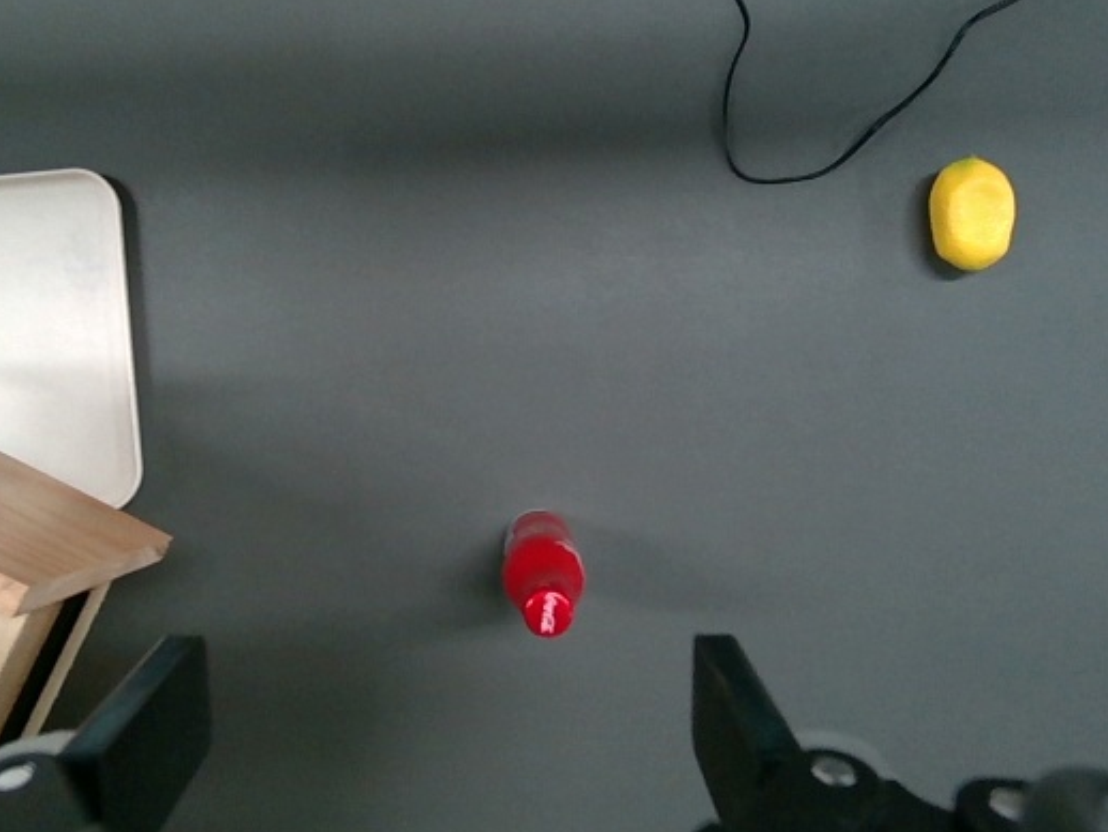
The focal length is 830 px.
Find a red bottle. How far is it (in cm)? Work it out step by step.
Position in the image: (542, 569)
Edge pixels: (503, 574), (582, 574)
Apparent span = 582 - 503 = 79 px
True span: about 5.0 cm
Depth = focal length * true span / apparent span = 830 * 5.0 / 79 = 52.5 cm
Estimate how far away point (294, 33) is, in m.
0.635
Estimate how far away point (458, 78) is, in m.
0.634
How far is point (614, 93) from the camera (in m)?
0.632
